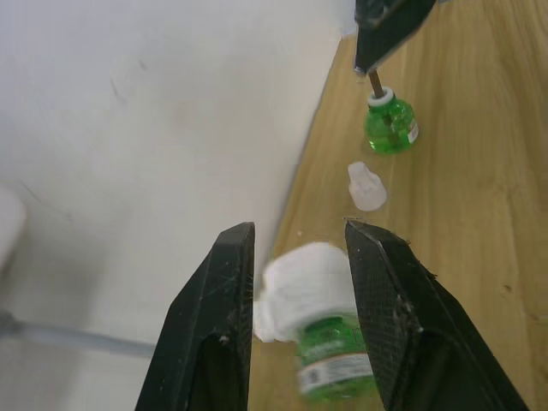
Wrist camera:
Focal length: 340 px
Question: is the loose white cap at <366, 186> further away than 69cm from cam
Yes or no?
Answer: No

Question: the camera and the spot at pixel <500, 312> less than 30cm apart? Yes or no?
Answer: Yes

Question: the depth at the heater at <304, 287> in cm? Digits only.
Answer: 21.6

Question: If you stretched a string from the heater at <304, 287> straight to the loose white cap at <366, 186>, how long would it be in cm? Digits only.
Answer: 10.9

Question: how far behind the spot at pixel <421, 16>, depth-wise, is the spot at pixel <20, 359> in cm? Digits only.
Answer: 4.7

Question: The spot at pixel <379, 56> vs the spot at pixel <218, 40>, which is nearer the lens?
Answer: spot at pixel <379, 56>

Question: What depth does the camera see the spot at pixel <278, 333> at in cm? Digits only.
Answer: 21.6

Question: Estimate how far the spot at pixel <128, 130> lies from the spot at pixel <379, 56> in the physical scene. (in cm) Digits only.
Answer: 16.2

